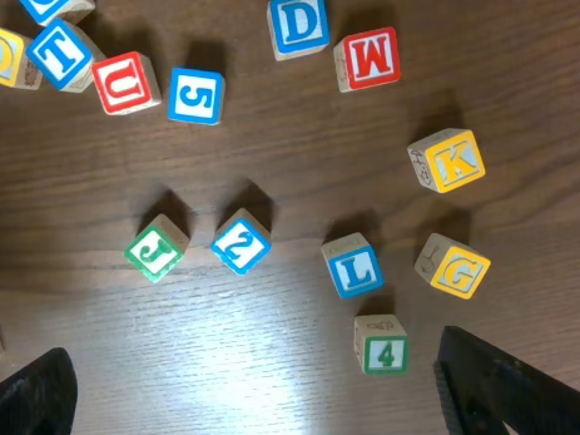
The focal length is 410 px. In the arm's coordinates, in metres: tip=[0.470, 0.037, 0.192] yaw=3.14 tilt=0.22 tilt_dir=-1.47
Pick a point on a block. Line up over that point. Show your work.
Block: at (348, 253)
Going straight down, the gripper lands at: (250, 222)
Offset right in the picture ≈ 0.063 m
Offset up in the picture ≈ -0.020 m
Picture right, in the arm's axes = (cos(yaw), sin(yaw)) = (cos(3.14), sin(3.14)) = (-1.000, 0.002)
Picture up, in the arm's axes = (-sin(yaw), cos(yaw)) = (-0.002, -1.000)
Move = offset right × picture right + offset up × picture up = 0.063 × (-1.000, 0.002) + (-0.020) × (-0.002, -1.000) = (-0.063, 0.020) m
Target = tip + move = (0.470, 0.037) + (-0.063, 0.020) = (0.407, 0.057) m
Distance to move = √((-0.063)² + 0.020²) = 0.066 m
Lined up to begin with (within 0.02 m)? 0.066 ≥ 0.02, so no
